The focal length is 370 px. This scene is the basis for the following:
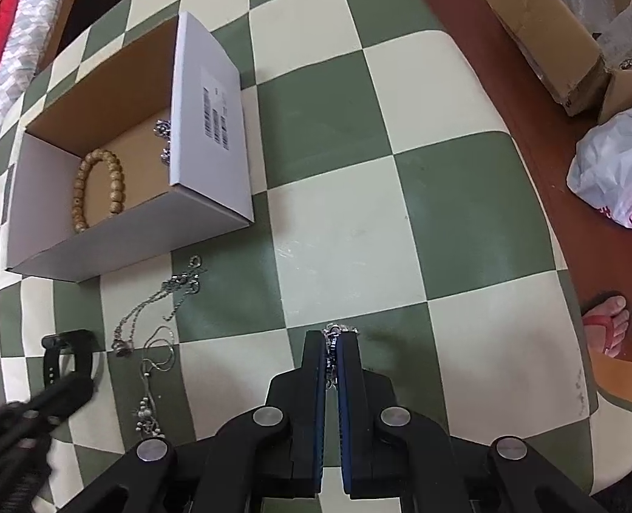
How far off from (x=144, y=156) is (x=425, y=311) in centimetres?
22.7

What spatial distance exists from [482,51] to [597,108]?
10.49 inches

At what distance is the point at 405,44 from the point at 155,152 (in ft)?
0.63

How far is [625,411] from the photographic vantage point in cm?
16.8

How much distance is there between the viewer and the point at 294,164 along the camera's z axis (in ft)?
0.71

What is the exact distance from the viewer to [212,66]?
198 millimetres

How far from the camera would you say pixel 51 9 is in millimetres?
549

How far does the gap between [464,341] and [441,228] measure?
0.191 feet

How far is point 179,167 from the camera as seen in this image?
0.499 feet

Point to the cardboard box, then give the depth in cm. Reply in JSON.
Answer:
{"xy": [204, 106], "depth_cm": 18.2}

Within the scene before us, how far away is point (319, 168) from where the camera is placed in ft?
0.69

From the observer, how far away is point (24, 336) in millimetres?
293

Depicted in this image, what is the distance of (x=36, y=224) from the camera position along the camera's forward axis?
0.23m

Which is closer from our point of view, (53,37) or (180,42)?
(180,42)

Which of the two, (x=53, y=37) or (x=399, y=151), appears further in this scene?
(x=53, y=37)

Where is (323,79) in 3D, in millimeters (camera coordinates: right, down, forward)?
(4, -112, 219)

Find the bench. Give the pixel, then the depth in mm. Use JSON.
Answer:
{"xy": [411, 96], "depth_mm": 199}

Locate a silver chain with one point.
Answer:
(337,329)

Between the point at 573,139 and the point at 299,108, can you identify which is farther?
the point at 573,139

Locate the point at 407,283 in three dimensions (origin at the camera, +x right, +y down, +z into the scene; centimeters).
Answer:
(4.6, 1.4, 18.5)
